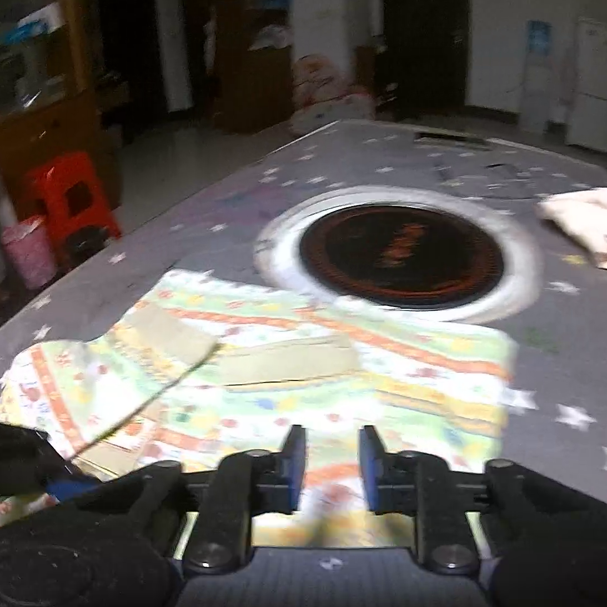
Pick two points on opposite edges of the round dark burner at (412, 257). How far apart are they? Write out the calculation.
Physical span ≈ 22.3 cm
Edges: (300, 244), (503, 269)
Span in pixels = √((503 − 300)² + (269 − 244)²) = 205 px
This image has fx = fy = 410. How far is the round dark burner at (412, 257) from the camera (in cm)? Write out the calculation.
Distance from the camera = focal length × physical span ÷ span in pixels = 410 × 22.3 ÷ 205 = 44.6 cm
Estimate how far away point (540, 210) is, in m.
0.520
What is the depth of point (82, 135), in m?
1.818
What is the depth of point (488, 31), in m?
3.332
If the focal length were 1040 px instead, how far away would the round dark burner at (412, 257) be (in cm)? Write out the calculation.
Distance from the camera = focal length × physical span ÷ span in pixels = 1040 × 22.3 ÷ 205 = 113.1 cm
